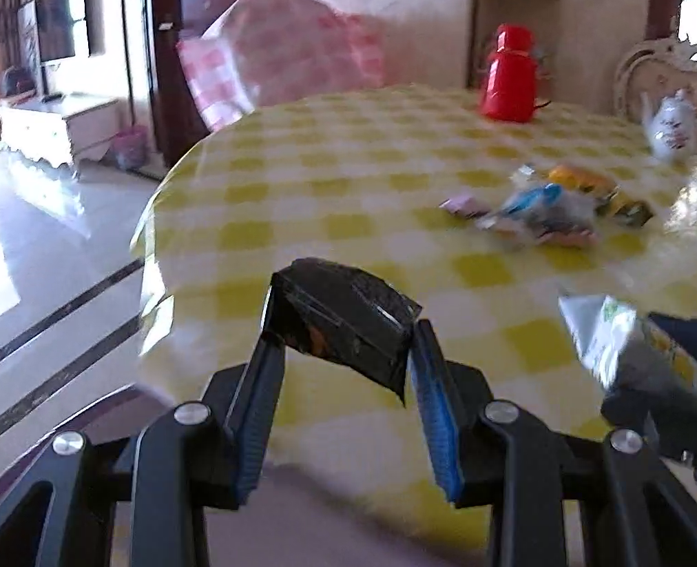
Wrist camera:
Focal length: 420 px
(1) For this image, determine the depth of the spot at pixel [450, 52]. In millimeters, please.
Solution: 1395 mm
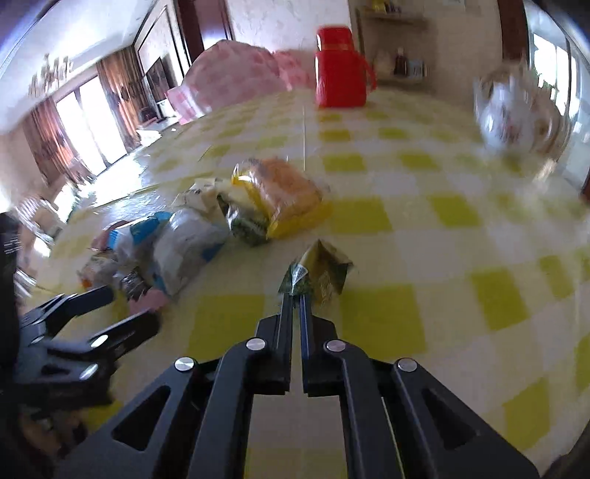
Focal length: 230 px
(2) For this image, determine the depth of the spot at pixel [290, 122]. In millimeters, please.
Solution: 454 mm
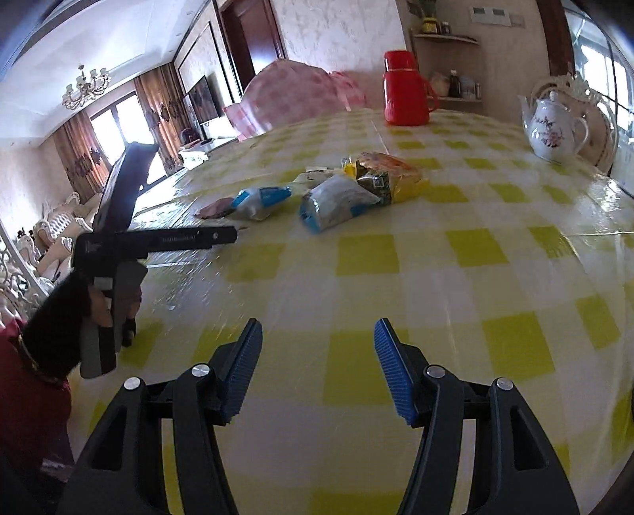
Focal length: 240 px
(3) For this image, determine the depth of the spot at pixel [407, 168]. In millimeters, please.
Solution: 271 mm
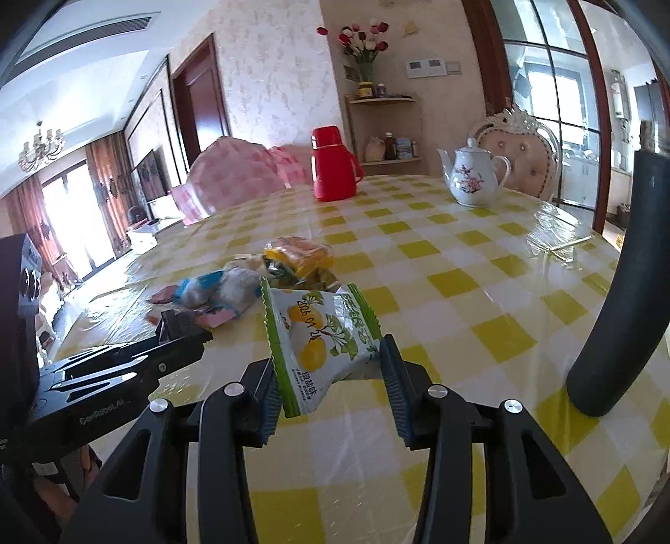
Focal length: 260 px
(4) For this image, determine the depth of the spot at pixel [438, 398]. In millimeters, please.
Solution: 69 mm
